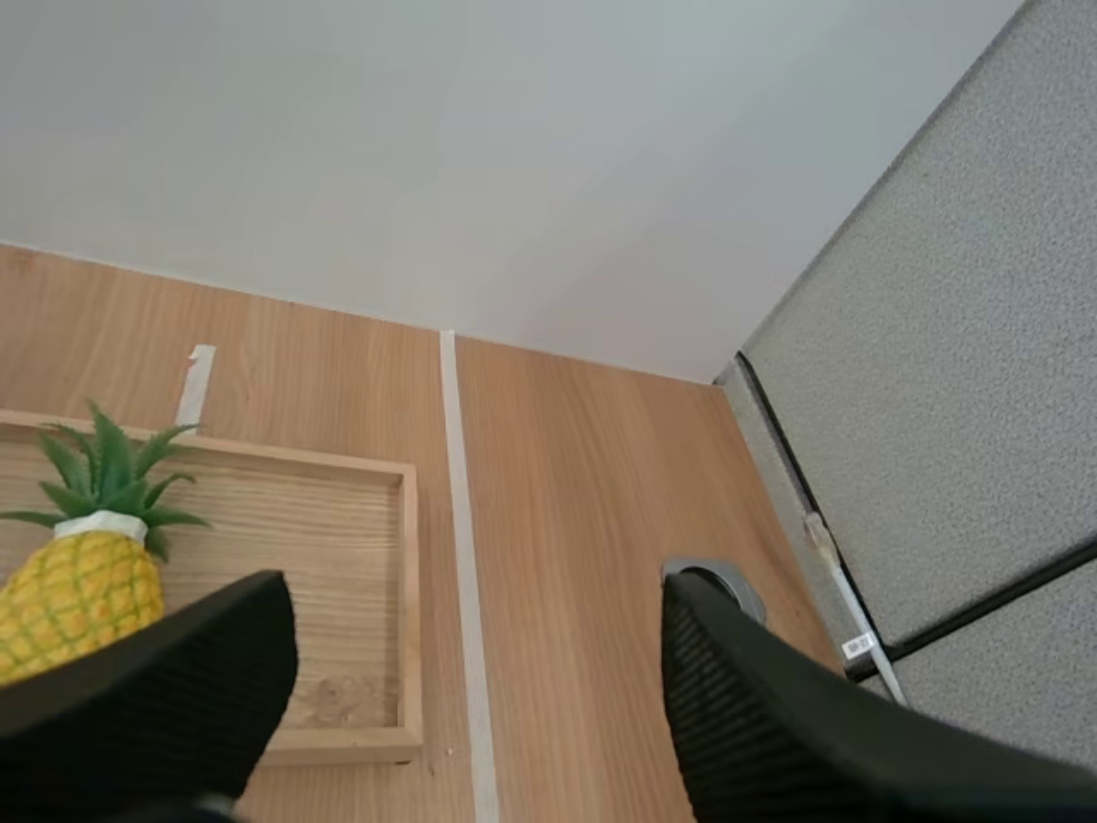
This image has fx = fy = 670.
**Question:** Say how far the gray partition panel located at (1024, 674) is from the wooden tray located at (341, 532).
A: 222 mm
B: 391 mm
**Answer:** B

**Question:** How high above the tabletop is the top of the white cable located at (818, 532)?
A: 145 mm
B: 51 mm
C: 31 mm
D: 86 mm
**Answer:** C

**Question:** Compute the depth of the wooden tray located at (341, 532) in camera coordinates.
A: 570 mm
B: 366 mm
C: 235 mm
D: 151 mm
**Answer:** B

